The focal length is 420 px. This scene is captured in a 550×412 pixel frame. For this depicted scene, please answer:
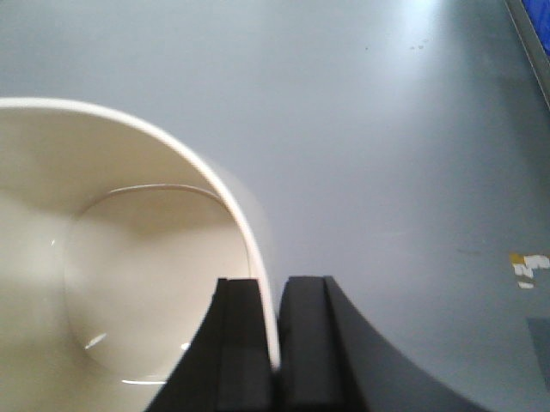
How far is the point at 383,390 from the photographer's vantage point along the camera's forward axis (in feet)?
0.224

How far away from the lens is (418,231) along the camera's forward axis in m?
1.366

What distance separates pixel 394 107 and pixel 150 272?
100.4 centimetres

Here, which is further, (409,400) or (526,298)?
(526,298)

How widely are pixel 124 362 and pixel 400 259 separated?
1.255 metres

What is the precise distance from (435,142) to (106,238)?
1.016 meters

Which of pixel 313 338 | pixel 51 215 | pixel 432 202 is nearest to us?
pixel 313 338

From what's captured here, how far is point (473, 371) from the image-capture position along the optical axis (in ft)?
3.703

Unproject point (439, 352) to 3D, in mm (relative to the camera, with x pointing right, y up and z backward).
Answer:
(445, -438, -1168)

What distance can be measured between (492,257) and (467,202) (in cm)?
37.4

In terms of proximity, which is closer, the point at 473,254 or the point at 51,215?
the point at 51,215

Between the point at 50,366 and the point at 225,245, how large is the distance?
0.079 m

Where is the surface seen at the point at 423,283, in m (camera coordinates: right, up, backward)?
(0.447, -0.279, -1.297)

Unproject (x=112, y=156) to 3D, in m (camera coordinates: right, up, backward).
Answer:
(-0.057, 0.012, -0.150)

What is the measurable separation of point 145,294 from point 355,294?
1150 mm

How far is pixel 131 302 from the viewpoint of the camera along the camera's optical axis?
0.575 feet

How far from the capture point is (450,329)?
120.6 centimetres

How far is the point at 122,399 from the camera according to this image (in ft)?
0.539

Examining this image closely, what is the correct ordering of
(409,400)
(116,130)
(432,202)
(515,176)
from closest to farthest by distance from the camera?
(409,400) < (116,130) < (515,176) < (432,202)

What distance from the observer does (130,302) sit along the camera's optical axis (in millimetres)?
175

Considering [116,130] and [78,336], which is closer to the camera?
[116,130]

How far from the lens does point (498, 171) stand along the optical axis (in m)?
1.065

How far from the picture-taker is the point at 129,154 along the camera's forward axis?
14.9cm
